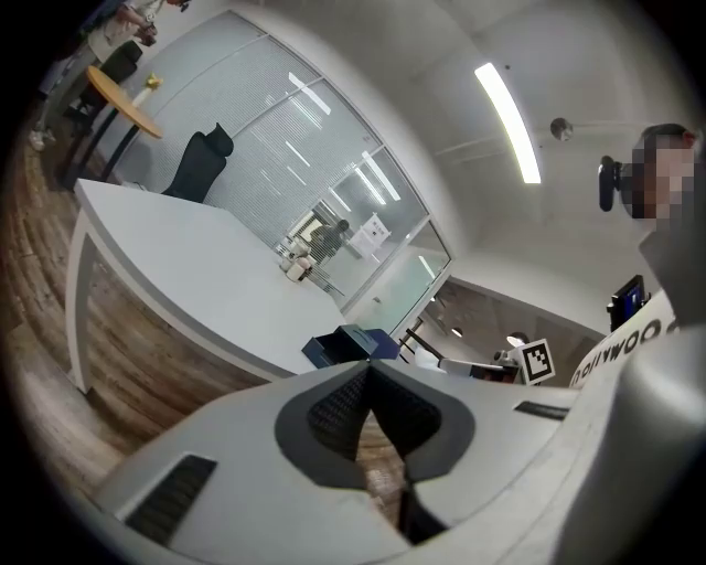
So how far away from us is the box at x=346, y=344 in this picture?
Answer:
About 55 cm.
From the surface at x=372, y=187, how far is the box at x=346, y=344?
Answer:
Straight line: 177 cm.
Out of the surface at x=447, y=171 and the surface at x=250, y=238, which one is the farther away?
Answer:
My answer is the surface at x=447, y=171.
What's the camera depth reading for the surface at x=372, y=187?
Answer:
That's 173 cm.
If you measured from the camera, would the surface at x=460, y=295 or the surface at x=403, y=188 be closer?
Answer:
Going with the surface at x=403, y=188.
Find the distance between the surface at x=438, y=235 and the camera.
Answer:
Roughly 236 cm.
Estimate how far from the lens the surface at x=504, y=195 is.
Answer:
The surface at x=504, y=195 sits about 201 cm away.
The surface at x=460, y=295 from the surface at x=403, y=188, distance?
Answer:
My estimate is 473 cm.
